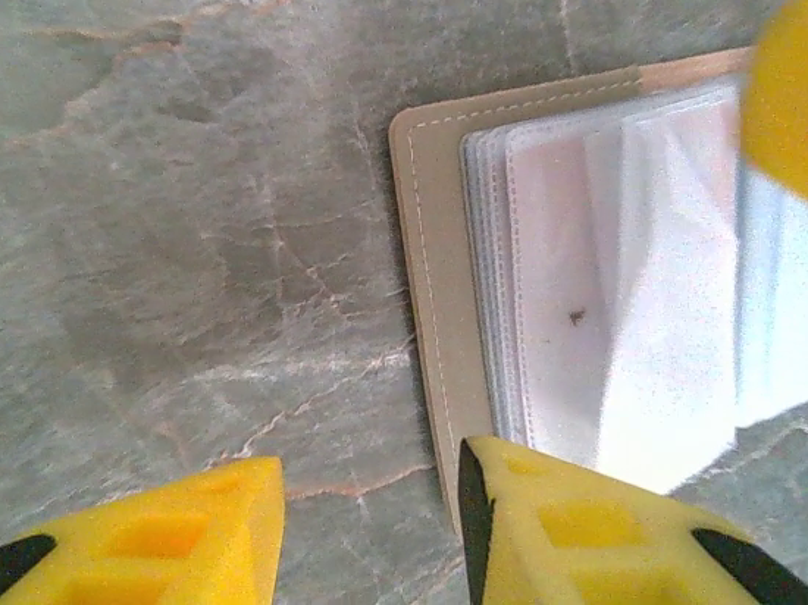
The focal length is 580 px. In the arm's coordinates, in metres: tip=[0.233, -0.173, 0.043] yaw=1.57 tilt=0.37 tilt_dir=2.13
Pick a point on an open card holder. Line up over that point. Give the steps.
Open card holder: pixel (591, 298)
Spot straight below the gripper: (319, 372)
Offset right in the image ~ 0.063 m
Offset up in the image ~ 0.012 m
Image right, in the arm's axes = (cos(yaw), sin(yaw)) = (cos(1.57), sin(1.57)) = (0.001, 1.000)
Image up, in the arm's axes = (-sin(yaw), cos(yaw)) = (-1.000, 0.001)
Move = offset right * image right + offset up * image up = 0.063 * (0.001, 1.000) + 0.012 * (-1.000, 0.001) = (-0.012, 0.063) m
New position = tip + move = (0.233, -0.173) + (-0.012, 0.063) = (0.221, -0.110) m
Length of the move = sqrt((-0.012)**2 + 0.063**2) = 0.064 m
Lined up to begin with (within 0.02 m)? 0.064 >= 0.02, so no
